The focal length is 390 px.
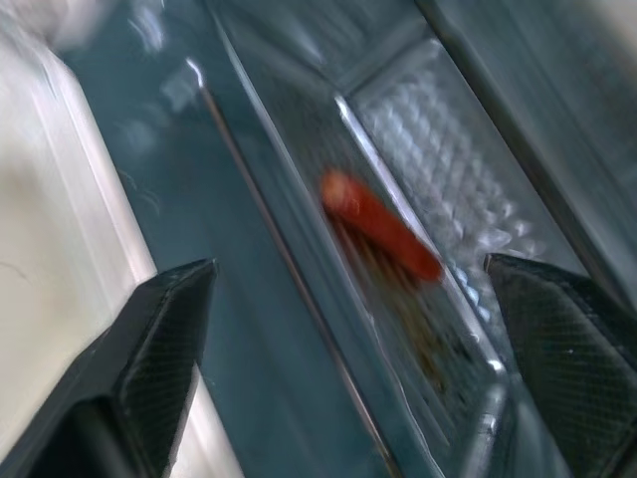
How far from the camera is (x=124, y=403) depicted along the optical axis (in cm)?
5.9

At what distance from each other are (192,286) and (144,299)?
1.2 centimetres

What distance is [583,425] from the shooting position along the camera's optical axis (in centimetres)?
6.5

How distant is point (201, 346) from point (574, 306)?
3.00 inches

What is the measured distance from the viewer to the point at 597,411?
0.062 meters

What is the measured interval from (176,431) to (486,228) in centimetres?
32.3

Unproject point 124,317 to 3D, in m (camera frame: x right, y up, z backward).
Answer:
(-0.034, -0.014, -0.070)

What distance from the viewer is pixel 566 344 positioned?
0.229ft

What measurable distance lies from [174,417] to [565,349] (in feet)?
0.238

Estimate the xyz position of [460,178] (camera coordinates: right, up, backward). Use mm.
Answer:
(131, 54, -349)

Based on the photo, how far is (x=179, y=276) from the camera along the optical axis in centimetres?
8.4

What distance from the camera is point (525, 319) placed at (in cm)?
8.4

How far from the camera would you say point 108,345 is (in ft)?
0.211

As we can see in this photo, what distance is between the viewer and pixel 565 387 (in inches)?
2.73

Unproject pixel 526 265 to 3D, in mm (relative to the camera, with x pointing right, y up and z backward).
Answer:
(49, -6, -89)

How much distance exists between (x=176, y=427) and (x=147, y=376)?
16mm

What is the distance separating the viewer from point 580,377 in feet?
0.216
